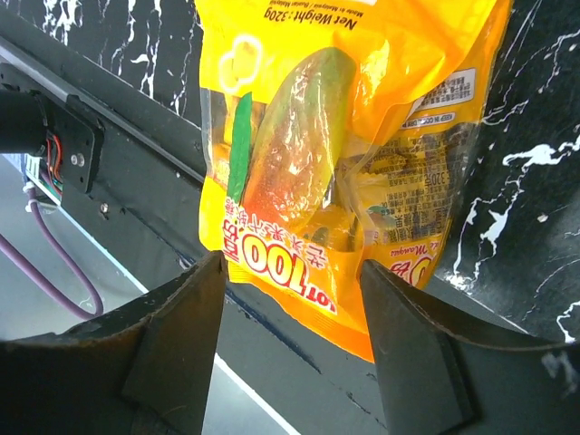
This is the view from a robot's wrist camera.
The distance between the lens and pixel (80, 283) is 0.399 metres.
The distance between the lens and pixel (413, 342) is 0.081 metres.
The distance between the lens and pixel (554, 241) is 0.167 metres.
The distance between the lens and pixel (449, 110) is 0.142 metres.
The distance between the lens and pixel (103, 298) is 0.379 metres.
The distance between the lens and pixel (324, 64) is 0.131 metres.
